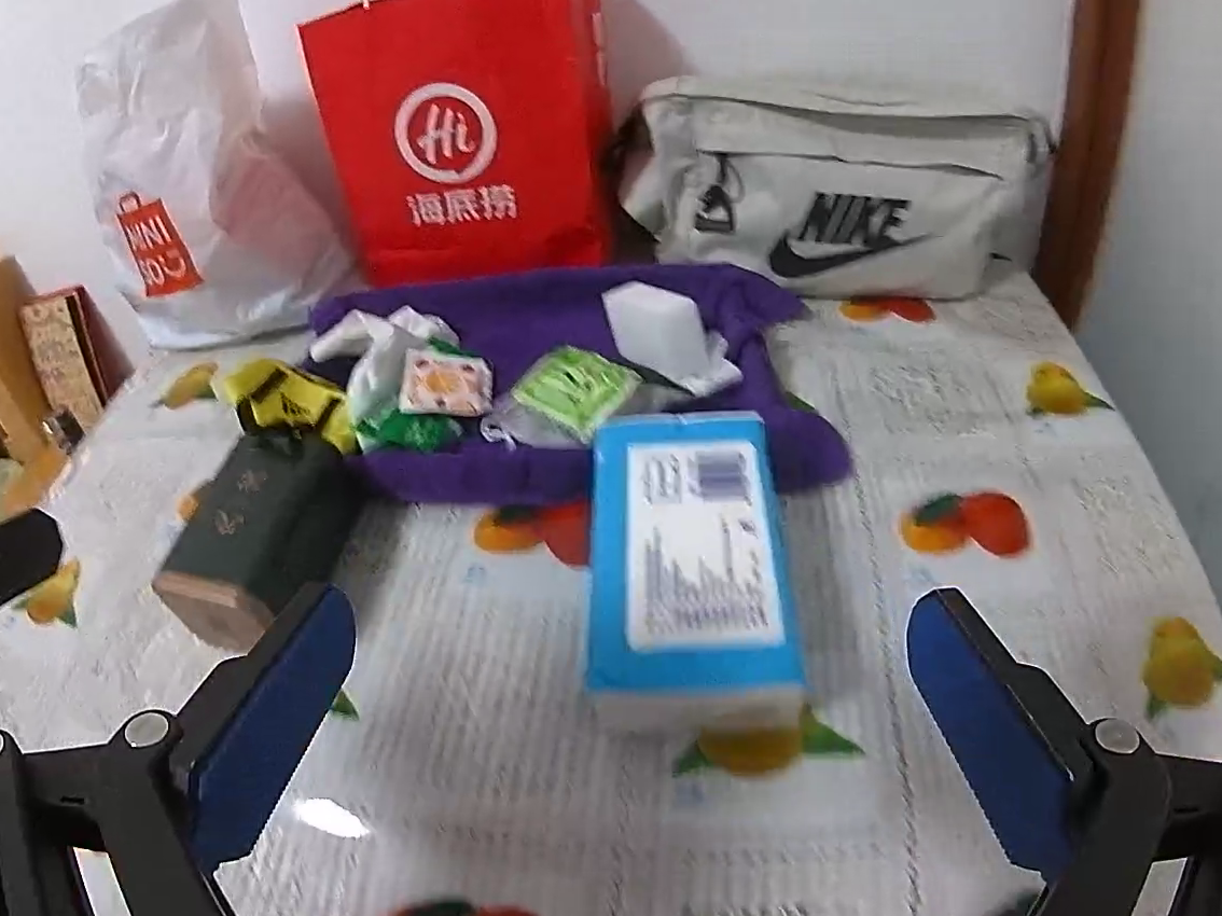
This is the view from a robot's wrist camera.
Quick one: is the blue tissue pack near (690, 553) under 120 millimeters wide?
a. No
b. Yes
b
